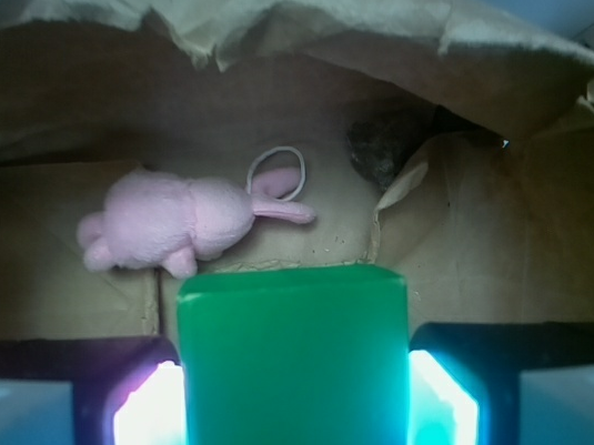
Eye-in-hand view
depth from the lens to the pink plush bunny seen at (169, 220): 16.3 cm
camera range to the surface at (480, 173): 20.4 cm
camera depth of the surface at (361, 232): 21.3 cm
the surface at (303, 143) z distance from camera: 21.6 cm
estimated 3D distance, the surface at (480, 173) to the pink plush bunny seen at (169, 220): 16.6 cm
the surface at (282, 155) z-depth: 21.1 cm
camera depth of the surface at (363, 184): 21.7 cm
